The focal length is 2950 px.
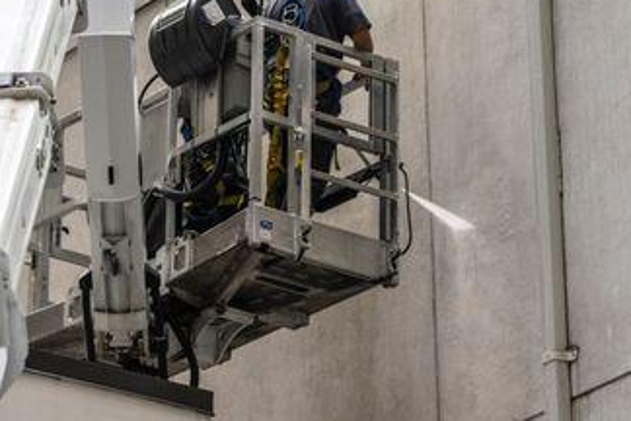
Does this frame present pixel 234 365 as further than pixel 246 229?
Yes

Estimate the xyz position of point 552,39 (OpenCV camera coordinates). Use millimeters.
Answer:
(1305, -940, 16305)

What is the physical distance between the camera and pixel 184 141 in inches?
668

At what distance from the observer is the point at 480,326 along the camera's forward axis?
54.0 feet

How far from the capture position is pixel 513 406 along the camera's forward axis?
16.0 m

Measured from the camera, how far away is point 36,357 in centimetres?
1462

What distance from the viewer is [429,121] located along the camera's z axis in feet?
56.9

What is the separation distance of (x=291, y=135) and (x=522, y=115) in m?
1.38

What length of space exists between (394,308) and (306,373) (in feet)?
3.03

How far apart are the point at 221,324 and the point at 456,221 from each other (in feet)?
4.82

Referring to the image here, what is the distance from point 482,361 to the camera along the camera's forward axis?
16346 millimetres

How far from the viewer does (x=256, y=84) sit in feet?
52.0

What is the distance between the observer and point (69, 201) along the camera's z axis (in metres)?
19.1

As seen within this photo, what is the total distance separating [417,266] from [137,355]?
183cm

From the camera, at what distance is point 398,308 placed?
1722 centimetres

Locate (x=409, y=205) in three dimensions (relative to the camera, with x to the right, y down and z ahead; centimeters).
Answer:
(55, -3, 1725)

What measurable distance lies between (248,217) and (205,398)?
0.98 metres

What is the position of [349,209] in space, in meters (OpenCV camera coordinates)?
(0.21, -0.01, 17.97)

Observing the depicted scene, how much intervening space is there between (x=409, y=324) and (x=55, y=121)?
5881mm

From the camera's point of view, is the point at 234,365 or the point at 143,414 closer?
the point at 143,414
